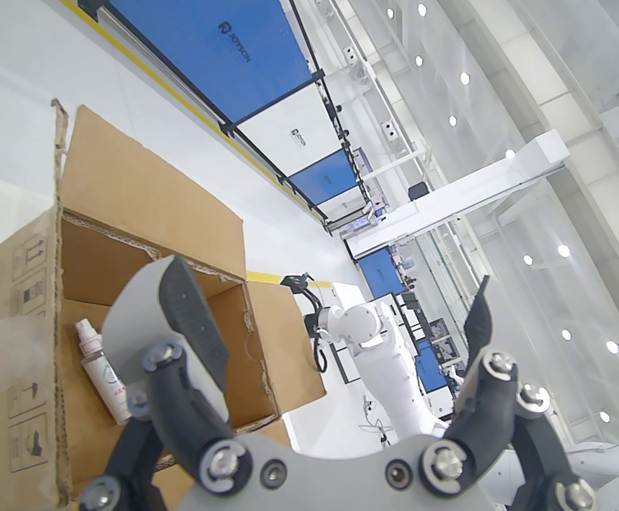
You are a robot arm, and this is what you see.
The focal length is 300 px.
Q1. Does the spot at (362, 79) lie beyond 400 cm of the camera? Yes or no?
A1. yes

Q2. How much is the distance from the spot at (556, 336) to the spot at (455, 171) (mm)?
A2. Somewhere around 4569 mm.

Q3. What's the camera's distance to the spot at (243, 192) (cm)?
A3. Roughly 285.5 cm from the viewpoint.

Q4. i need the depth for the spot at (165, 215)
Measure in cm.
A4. Roughly 40.0 cm from the viewpoint.

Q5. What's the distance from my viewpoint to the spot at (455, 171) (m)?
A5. About 7.229 m from the camera.

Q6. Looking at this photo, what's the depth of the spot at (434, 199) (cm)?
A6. Roughly 577.8 cm from the viewpoint.

